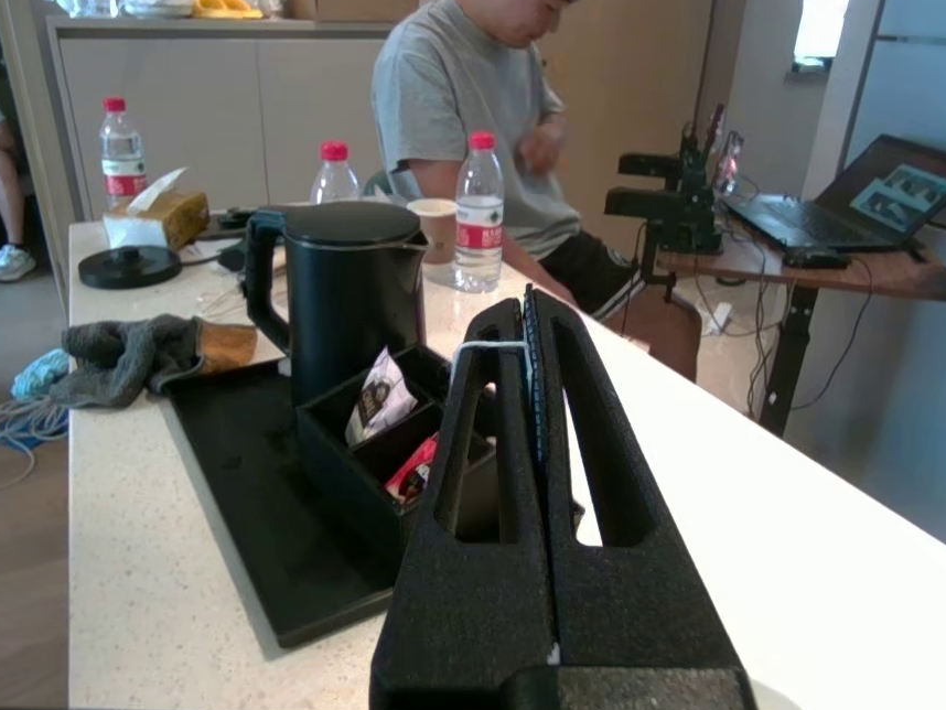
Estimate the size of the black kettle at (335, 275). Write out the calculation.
Actual size ≈ 16.1 cm
Opposite edges: (329, 204), (344, 381)
Apparent size = √((344 - 329)² + (381 - 204)²) = 178 px
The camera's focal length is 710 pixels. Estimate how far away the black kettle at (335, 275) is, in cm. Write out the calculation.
Depth = focal length × actual size / apparent size = 710 × 16.1 / 178 = 64.2 cm
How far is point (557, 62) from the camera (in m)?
2.745
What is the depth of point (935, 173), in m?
1.359
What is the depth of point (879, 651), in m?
0.447
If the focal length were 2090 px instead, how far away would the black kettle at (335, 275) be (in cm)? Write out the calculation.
Depth = focal length × actual size / apparent size = 2090 × 16.1 / 178 = 189.0 cm
